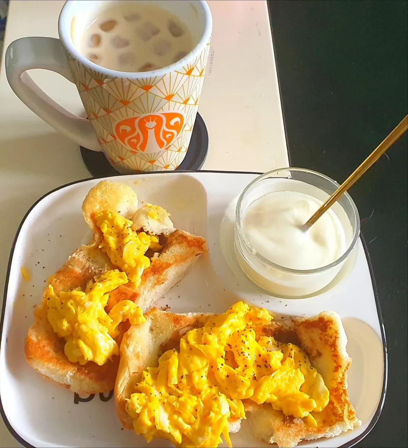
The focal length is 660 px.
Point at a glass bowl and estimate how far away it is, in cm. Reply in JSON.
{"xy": [282, 274], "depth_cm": 43.2}
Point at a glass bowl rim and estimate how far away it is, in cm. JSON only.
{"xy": [279, 266], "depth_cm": 42.2}
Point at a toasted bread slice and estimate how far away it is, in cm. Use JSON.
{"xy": [92, 266], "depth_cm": 43.7}
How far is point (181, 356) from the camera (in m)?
0.409
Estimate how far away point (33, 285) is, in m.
0.442
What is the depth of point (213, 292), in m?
0.453
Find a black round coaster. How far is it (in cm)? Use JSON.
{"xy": [187, 163], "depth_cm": 49.8}
